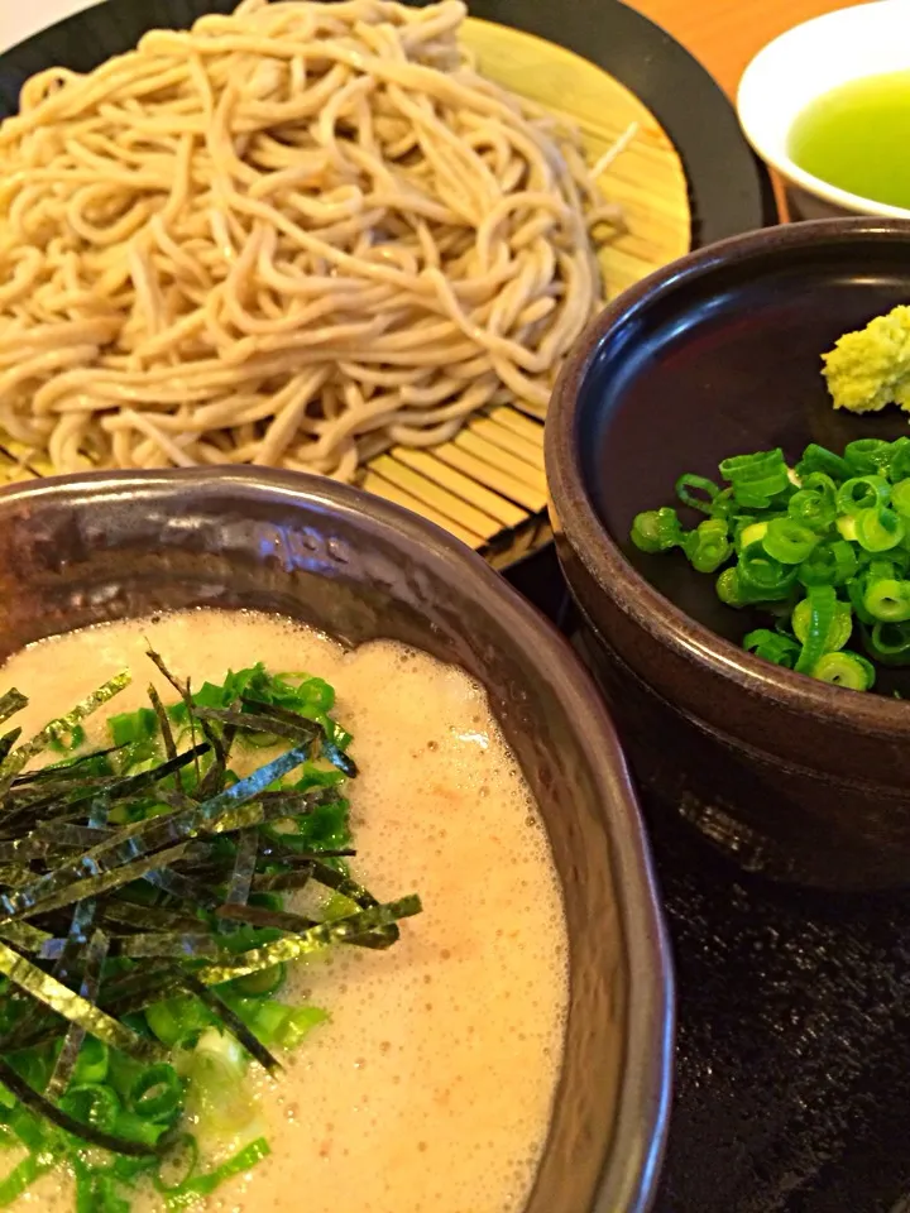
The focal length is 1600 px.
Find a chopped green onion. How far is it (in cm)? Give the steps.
Pixel: (218, 1175)
Edges: (167, 1206), (268, 1145)
Size in pixels = √((268 − 167)² + (1206 − 1145)²) = 118 px
Physical size ≈ 1.6 cm
Distance from the camera = focal length × physical size / size in pixels = 1600 × 1.6 / 118 = 21.7 cm
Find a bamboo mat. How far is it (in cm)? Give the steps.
Pixel: (655, 234)
Edges: (469, 541), (613, 78)
Size in pixels = √((613 − 469)² + (541 − 78)²) = 485 px
Physical size ≈ 11.8 cm
Distance from the camera = focal length × physical size / size in pixels = 1600 × 11.8 / 485 = 38.9 cm
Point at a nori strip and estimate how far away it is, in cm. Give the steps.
Pixel: (312, 940)
Edges: (201, 978), (418, 902)
Size in pixels = √((418 − 201)² + (978 − 902)²) = 230 px
Physical size ≈ 3.3 cm
Distance from the camera = focal length × physical size / size in pixels = 1600 × 3.3 / 230 = 23.0 cm
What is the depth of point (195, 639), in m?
0.283
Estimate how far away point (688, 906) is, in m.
0.274
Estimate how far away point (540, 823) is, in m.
0.251
